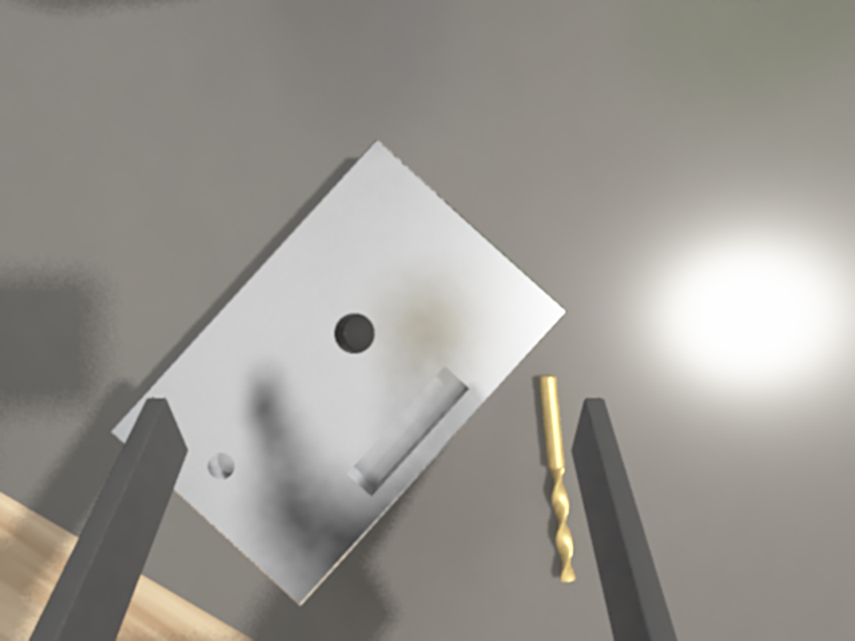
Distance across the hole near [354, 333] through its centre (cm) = 1.0 cm
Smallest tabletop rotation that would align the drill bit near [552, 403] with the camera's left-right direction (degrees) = 84°
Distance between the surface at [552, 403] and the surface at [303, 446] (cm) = 6.7 cm
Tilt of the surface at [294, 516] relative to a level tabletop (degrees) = 0°
